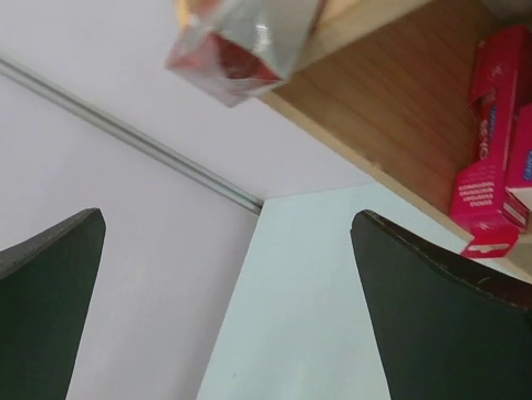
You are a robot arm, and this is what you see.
### distance from fingertips to the red carton at (509,71)? Tell me briefly.
27.1 centimeters from the fingertips.

